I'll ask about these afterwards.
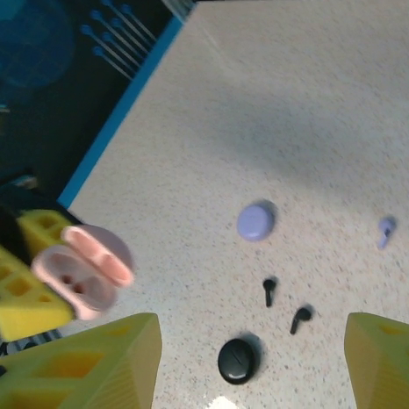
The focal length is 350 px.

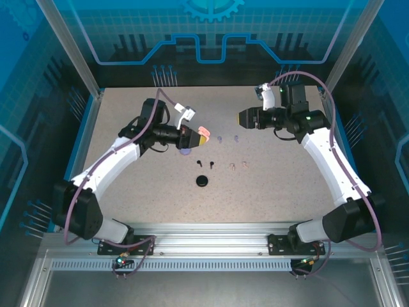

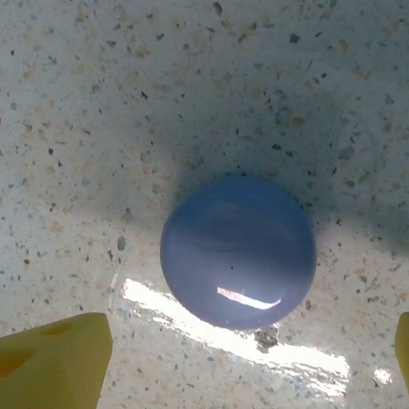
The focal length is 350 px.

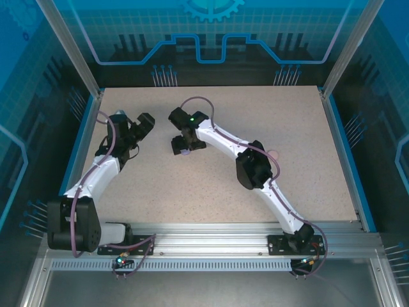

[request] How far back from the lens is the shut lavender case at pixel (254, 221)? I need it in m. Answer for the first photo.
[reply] 0.439 m.
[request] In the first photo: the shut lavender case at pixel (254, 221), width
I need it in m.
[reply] 0.048 m.
